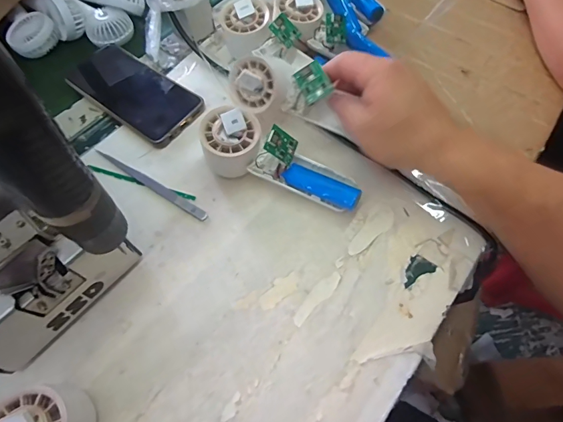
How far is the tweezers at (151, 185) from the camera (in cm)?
38.9
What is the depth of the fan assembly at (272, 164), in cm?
36.5
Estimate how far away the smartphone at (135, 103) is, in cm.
43.8
